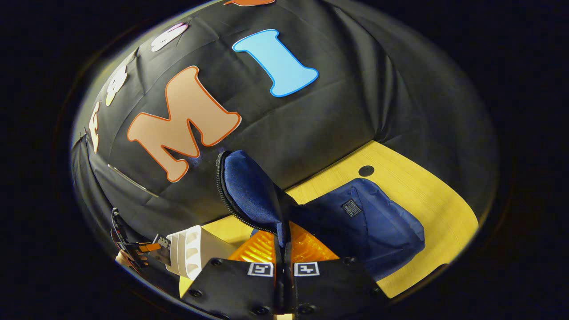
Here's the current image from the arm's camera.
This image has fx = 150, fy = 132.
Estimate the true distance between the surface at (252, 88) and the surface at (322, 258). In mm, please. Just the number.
436

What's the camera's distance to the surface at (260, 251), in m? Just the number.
0.085

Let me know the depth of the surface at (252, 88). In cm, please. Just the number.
34.7

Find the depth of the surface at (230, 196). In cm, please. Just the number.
10.9

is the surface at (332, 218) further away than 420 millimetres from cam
nope

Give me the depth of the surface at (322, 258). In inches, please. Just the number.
2.9

